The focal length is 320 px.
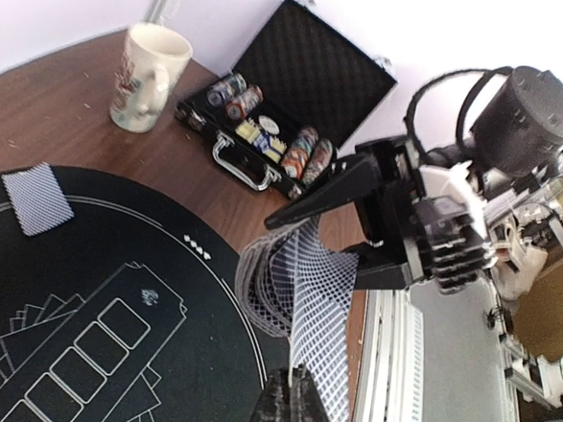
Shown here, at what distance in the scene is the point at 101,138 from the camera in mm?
395

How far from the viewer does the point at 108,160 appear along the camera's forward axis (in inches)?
15.11

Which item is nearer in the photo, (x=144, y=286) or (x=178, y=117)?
(x=144, y=286)

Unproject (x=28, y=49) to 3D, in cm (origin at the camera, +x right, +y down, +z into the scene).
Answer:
(-41.9, -26.9, 37.5)

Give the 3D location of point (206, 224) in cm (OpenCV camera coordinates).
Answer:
(-9.8, 1.8, 41.5)

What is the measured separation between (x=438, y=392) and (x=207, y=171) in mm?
541

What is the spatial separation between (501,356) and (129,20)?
4.096 feet

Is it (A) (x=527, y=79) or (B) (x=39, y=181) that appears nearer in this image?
(A) (x=527, y=79)

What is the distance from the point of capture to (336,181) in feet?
0.625

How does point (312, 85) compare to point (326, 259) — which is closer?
point (326, 259)

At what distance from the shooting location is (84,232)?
30.8cm

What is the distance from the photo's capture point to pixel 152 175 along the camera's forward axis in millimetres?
413

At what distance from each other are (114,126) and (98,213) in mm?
161

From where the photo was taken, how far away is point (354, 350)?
423mm

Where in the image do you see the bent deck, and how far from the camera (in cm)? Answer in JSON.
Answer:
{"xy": [269, 274], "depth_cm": 15.7}

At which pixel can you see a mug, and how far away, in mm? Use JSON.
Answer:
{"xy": [148, 79], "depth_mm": 365}

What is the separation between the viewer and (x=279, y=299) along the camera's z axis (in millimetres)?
157

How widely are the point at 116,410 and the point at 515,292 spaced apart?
65.21 inches

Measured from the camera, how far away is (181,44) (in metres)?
0.402
